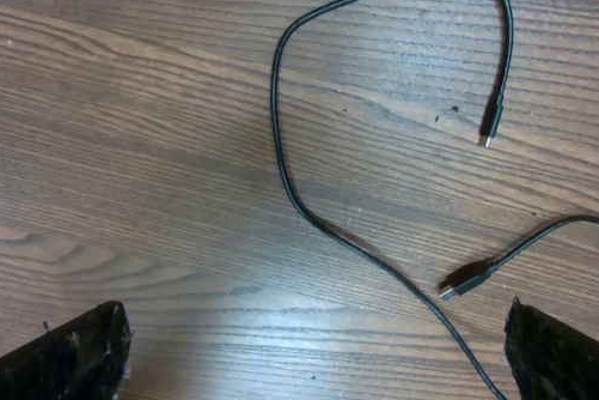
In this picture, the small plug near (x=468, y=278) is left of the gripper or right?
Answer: right
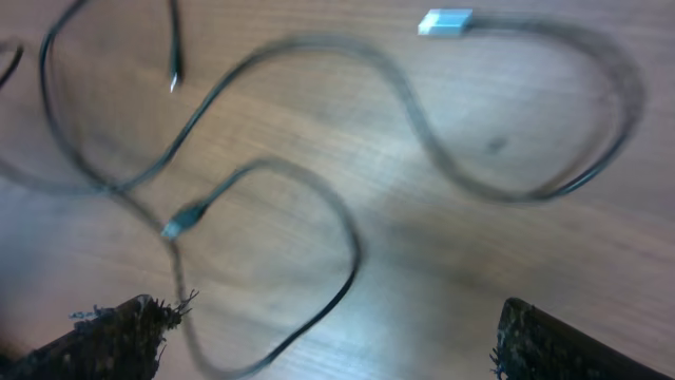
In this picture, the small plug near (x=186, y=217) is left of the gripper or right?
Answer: left
